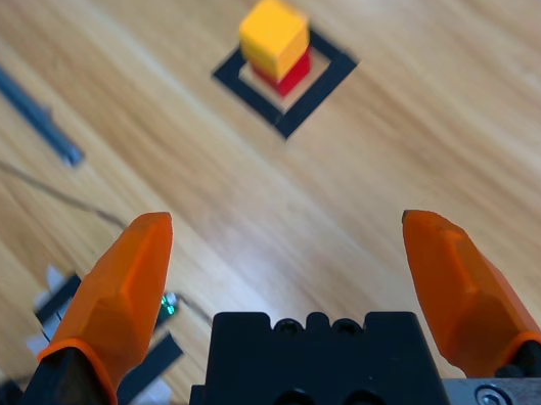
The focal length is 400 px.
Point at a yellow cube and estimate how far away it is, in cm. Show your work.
Pixel: (275, 30)
Edge pixels: (251, 64), (295, 9)
Span in pixels = √((295 − 251)² + (64 − 9)²) = 70 px
True span ≈ 5.9 cm
Distance = focal length × true span ÷ span in pixels = 400 × 5.9 ÷ 70 = 33.7 cm
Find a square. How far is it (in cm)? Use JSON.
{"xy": [341, 63], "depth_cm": 38.0}
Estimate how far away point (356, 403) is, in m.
0.068
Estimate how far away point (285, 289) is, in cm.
35.7
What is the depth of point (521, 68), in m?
0.359
